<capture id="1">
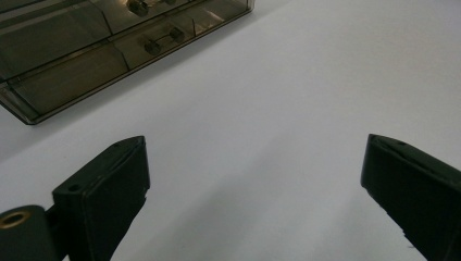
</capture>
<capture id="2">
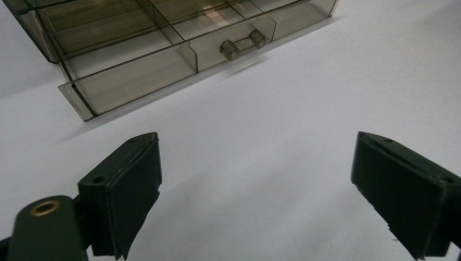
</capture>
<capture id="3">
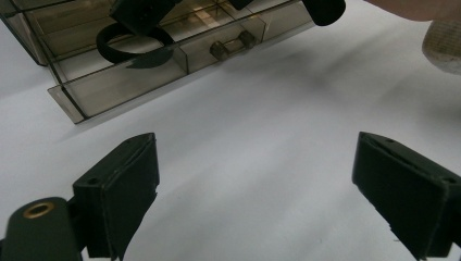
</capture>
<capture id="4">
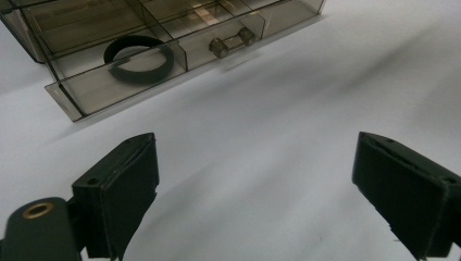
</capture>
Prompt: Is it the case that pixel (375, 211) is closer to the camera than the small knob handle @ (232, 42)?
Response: Yes.

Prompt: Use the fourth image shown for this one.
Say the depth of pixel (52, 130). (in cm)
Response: 14.0cm.

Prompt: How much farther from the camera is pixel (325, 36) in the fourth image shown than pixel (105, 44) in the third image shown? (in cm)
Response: 4.8cm.

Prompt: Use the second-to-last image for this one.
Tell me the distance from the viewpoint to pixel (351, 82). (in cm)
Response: 18.2cm.

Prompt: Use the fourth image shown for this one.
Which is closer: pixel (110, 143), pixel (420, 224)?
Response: Pixel (420, 224).

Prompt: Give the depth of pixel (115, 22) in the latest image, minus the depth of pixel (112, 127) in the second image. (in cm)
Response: 3.5cm.

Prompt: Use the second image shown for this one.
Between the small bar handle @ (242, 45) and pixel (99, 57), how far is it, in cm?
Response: 10.9cm.

